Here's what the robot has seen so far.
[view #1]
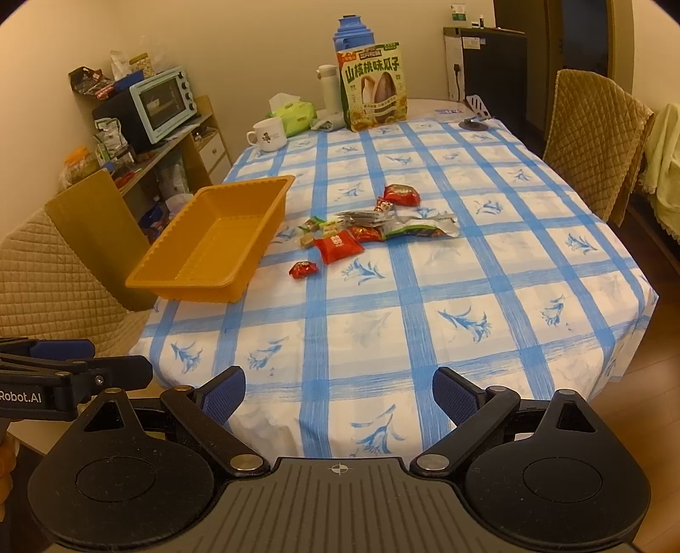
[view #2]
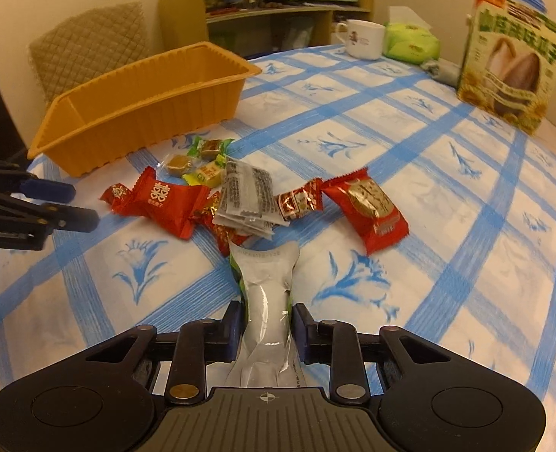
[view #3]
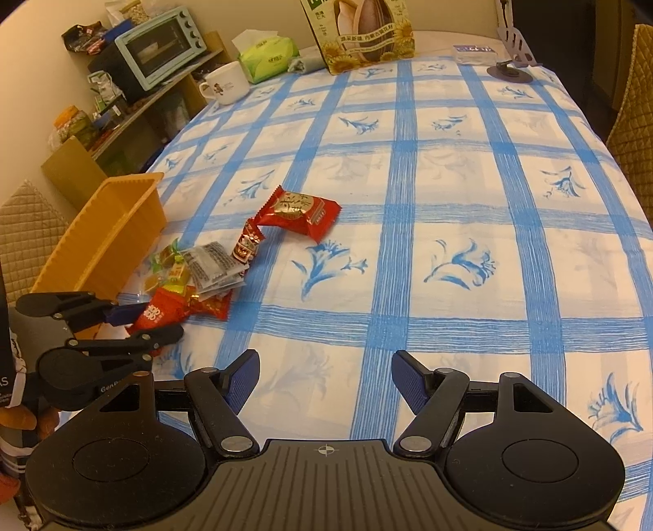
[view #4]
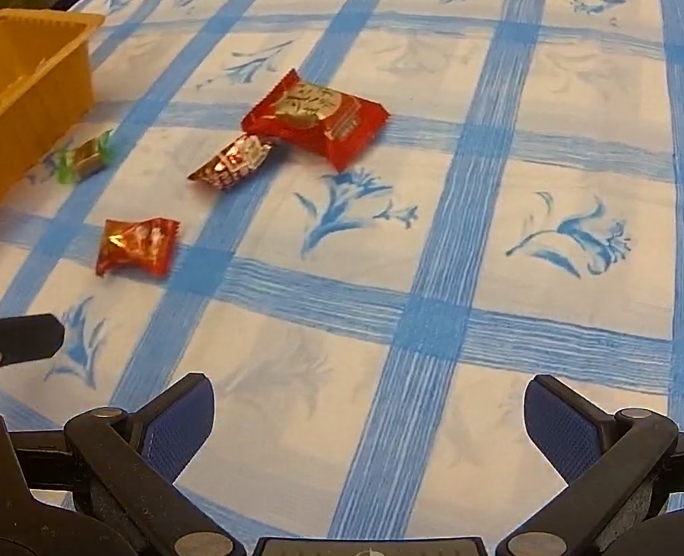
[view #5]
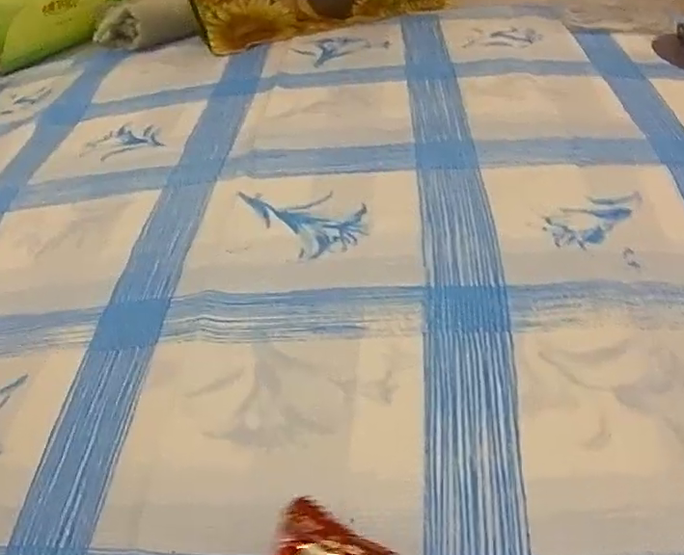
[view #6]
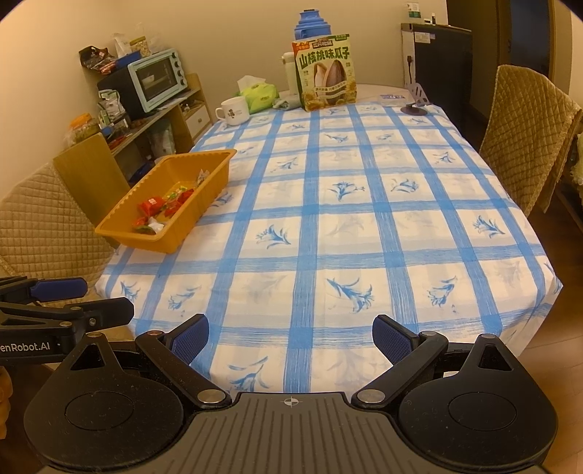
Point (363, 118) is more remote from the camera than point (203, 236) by 0.247 meters.
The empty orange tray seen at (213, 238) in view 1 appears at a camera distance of 0.560 meters.
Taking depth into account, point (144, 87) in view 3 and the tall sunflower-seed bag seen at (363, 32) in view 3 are 0.940 meters apart.
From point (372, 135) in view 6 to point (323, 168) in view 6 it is 0.195 meters.
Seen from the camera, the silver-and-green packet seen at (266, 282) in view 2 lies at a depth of 0.135 meters.
